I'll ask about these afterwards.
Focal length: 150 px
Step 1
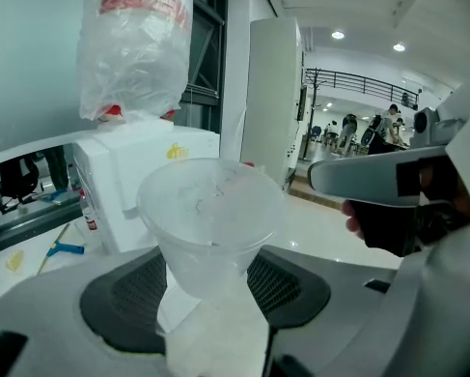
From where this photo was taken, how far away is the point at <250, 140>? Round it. Roughly 1.33 m.
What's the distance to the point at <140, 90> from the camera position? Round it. It's 0.18 m away.
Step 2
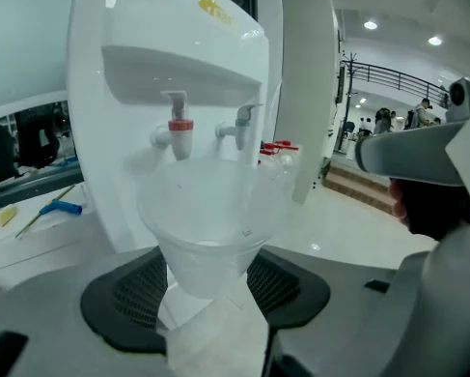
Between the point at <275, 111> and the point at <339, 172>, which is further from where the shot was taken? The point at <339, 172> lies farther out.
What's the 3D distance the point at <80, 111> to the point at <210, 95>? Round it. Close to 0.16 m.
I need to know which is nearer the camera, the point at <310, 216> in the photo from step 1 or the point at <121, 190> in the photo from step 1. The point at <121, 190> in the photo from step 1 is closest.
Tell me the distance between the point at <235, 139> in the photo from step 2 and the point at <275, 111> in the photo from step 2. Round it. approx 1.14 m
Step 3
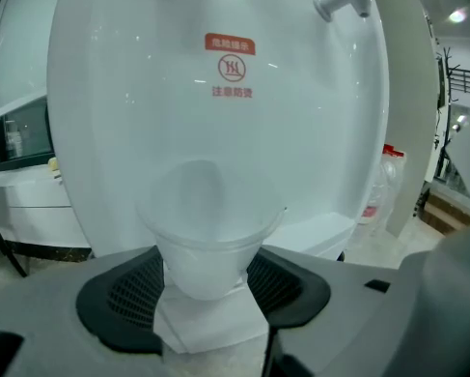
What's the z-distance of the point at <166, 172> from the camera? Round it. Looks like 0.09 m.
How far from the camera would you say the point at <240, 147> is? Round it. About 0.10 m from the camera.
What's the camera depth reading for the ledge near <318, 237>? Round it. Roughly 0.17 m.
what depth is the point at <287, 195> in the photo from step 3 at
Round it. About 0.14 m.
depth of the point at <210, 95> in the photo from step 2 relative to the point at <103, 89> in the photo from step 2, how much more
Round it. Close to 0.11 m.
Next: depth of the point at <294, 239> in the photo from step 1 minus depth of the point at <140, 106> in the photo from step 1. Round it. by 1.06 m
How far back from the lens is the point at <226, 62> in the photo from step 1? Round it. 1.11 m or so.
